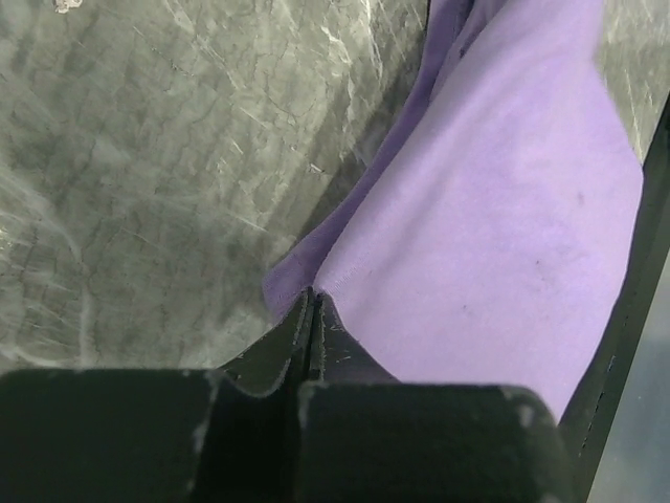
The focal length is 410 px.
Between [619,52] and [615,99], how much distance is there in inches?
1.39

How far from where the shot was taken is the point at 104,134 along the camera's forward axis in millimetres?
135

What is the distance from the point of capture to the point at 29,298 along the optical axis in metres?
0.130

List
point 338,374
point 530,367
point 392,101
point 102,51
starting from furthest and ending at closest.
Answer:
point 530,367
point 392,101
point 102,51
point 338,374

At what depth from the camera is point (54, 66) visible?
0.125 meters

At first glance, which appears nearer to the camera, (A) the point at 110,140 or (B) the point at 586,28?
(A) the point at 110,140

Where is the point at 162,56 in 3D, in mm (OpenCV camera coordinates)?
(-60, -69, 142)

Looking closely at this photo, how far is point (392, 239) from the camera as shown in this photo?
18.2cm

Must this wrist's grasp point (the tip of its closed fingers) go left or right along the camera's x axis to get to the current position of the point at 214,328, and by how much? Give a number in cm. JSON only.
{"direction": "left", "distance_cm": 4.3}

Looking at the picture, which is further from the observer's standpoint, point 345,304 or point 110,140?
point 345,304

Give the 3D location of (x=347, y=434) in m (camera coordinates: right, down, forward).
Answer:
(0.001, 0.014, 0.031)

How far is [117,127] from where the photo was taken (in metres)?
0.137

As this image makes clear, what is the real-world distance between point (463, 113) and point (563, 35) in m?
0.080

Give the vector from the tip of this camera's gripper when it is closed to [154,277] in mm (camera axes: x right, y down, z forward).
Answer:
(-60, -9, 1)

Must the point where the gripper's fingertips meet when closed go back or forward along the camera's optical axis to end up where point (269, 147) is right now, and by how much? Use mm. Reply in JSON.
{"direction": "forward", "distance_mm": 20}

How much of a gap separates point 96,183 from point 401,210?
0.384 feet

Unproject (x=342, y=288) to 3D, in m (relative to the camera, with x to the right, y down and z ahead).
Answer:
(0.004, 0.014, 0.170)

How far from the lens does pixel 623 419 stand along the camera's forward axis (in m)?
0.444

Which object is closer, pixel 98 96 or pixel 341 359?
pixel 341 359

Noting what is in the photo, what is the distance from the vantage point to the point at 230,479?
0.146 ft

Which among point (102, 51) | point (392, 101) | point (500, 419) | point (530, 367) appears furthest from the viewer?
point (530, 367)

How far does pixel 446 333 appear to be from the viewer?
0.689ft

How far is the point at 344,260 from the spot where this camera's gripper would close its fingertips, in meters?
0.025

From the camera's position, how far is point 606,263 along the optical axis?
25.7cm

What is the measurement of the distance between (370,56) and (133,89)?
107 millimetres

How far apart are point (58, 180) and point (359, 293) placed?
0.118 metres

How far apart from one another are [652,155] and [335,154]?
374 millimetres
